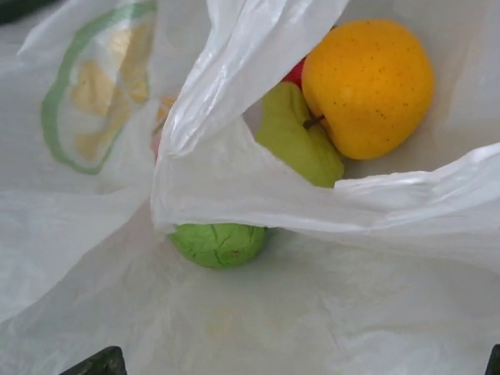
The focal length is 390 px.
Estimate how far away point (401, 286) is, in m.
0.23
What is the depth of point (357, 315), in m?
0.24
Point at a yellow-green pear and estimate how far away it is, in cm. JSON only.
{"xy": [296, 141], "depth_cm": 24.0}
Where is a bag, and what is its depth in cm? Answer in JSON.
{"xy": [305, 324], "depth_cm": 25.4}
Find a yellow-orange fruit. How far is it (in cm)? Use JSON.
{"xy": [368, 83], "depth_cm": 22.0}
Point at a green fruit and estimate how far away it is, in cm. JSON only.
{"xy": [220, 243], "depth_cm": 25.5}
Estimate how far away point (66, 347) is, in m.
0.35
